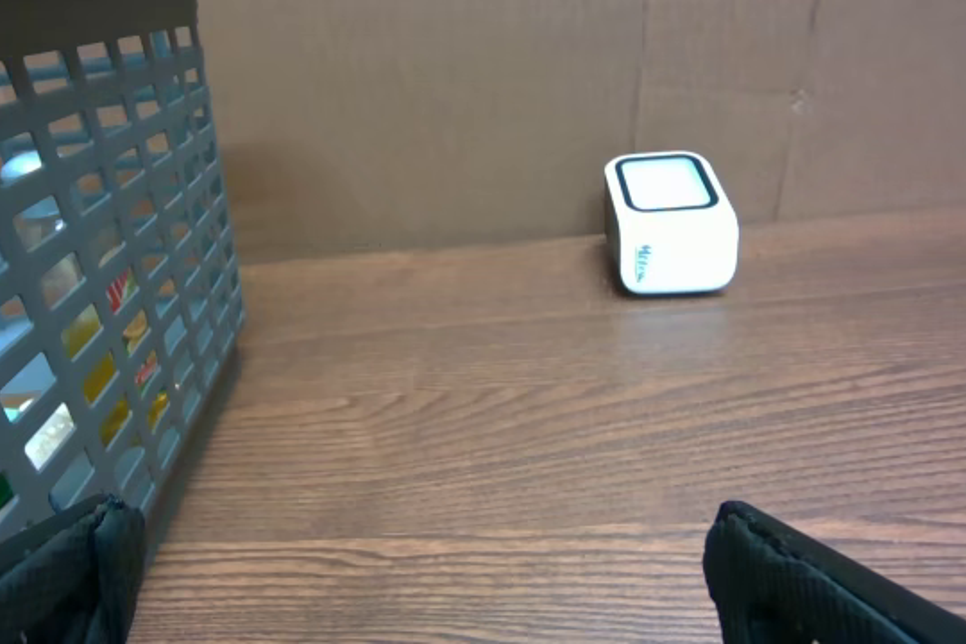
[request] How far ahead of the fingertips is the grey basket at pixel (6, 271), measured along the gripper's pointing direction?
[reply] 0.103 m
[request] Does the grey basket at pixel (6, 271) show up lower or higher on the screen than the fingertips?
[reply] Higher
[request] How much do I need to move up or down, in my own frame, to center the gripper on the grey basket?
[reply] Up by 0.006 m
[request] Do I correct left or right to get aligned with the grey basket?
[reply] Left
